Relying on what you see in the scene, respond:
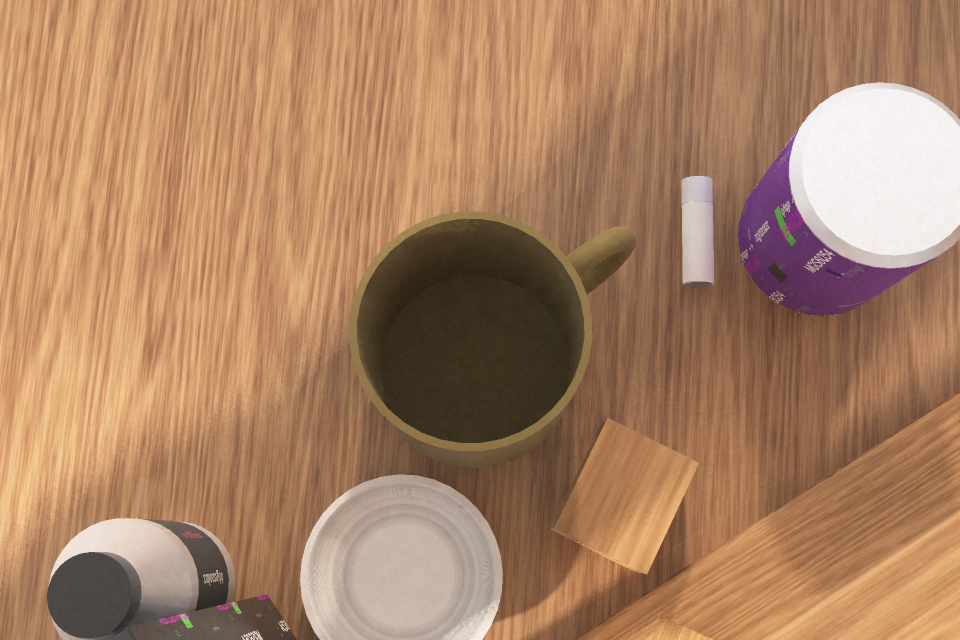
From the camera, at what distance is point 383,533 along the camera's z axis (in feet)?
1.83

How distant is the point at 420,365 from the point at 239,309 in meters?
0.09

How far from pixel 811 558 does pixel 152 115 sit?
368mm

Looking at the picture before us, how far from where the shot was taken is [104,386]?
57.4 centimetres

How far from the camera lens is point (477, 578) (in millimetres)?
546

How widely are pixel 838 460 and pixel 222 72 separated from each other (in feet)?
1.12

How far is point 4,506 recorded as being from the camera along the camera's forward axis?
56.4 cm

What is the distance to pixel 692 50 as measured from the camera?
0.60 meters

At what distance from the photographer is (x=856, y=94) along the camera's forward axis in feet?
1.57

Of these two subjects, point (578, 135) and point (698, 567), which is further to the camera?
point (578, 135)

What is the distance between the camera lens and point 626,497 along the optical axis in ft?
1.70

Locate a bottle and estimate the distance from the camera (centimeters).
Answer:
[136, 576], 45.1 centimeters

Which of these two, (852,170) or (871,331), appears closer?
(852,170)

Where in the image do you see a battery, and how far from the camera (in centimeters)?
(697, 231), 56.9 centimeters

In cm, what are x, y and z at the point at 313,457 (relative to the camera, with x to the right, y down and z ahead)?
(-7.6, 6.3, 56.7)

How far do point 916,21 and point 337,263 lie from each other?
302 millimetres

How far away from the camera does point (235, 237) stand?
0.58 m

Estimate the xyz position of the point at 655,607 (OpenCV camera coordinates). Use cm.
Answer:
(7.7, 12.6, 54.4)
